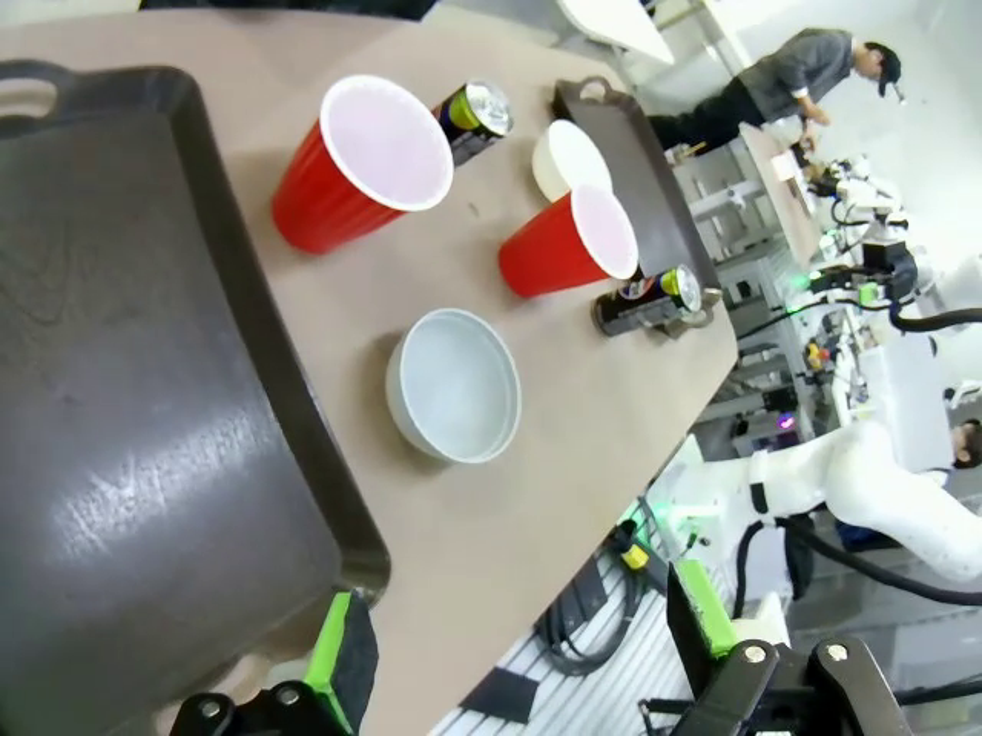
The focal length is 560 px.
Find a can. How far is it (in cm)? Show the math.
Pixel: (646, 302)
Edge pixels: (640, 274), (651, 327)
Size in pixels = sqrt((651 - 640)^2 + (327 - 274)^2) = 54 px
Physical size: about 5.9 cm
Distance = focal length * physical size / size in pixels = 560 * 5.9 / 54 = 61.2 cm
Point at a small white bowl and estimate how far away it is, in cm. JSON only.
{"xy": [451, 379], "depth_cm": 44.0}
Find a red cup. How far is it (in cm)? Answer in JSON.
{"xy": [373, 161], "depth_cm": 35.6}
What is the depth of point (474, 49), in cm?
62.4
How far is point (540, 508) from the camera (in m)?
0.503
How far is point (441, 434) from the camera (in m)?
0.420
